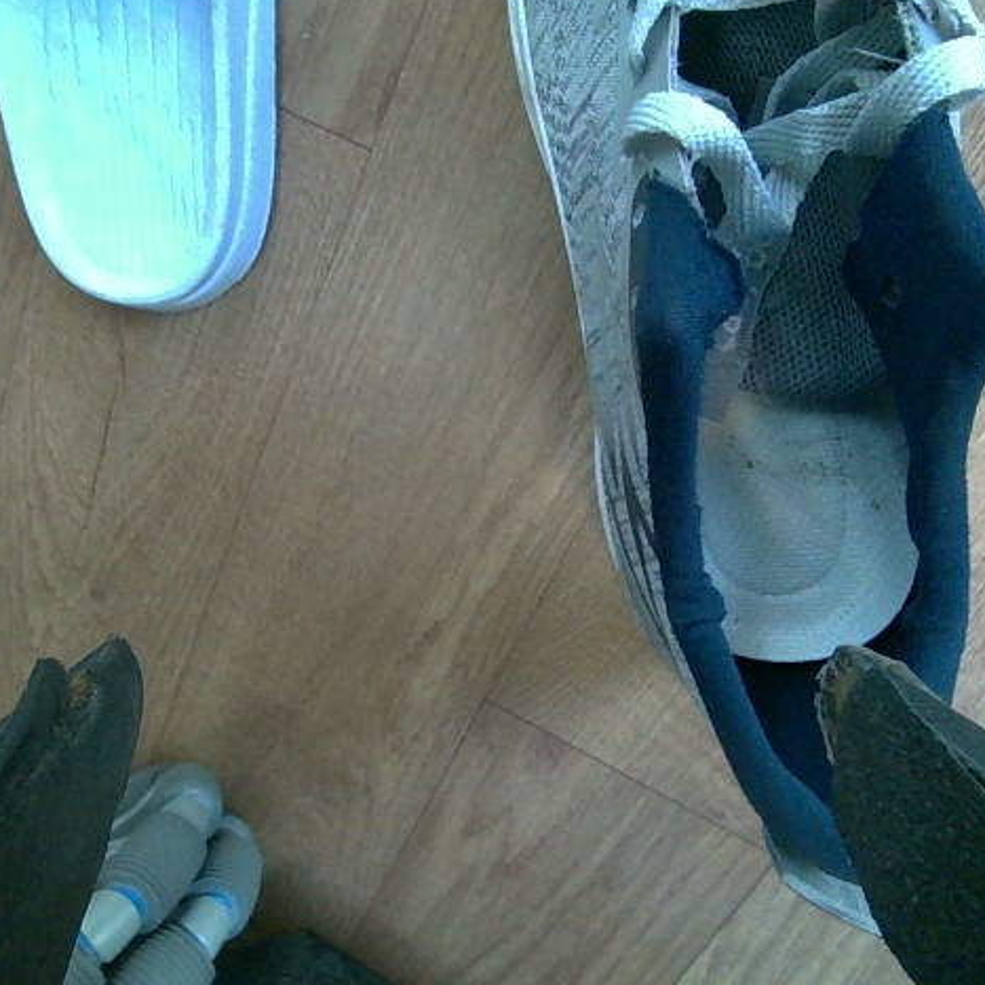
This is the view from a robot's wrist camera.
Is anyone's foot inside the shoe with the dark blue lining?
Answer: No, it's empty.
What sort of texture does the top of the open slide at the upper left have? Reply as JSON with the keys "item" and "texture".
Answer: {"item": "slide", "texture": "lengthwise ridges"}
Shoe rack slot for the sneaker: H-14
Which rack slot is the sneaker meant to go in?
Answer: Slot H-14
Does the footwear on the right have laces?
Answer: Yes, it has pale, flat woven laces near the top of the photo.
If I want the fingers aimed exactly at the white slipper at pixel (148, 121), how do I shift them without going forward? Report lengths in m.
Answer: Left: 0.082 meters; up: 0.040 meters
